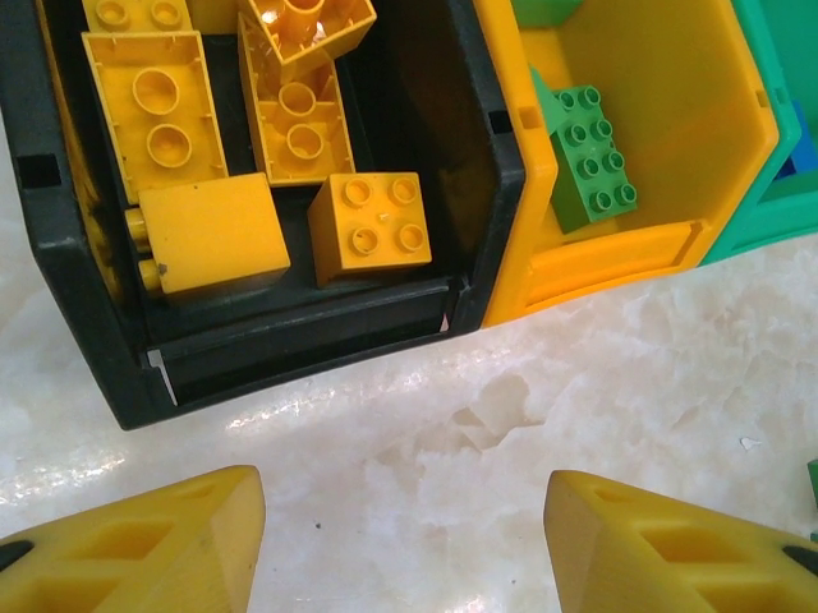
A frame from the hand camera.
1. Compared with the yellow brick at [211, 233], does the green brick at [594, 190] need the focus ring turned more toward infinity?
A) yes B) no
A
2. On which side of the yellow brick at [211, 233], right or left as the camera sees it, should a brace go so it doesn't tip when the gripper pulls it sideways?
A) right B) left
A
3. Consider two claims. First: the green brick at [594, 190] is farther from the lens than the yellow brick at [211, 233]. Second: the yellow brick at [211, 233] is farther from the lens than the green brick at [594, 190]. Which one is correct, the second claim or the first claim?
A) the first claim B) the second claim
A
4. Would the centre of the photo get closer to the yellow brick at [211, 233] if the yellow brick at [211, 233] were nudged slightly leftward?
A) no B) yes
A
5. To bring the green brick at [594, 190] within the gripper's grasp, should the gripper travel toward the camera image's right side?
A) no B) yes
B
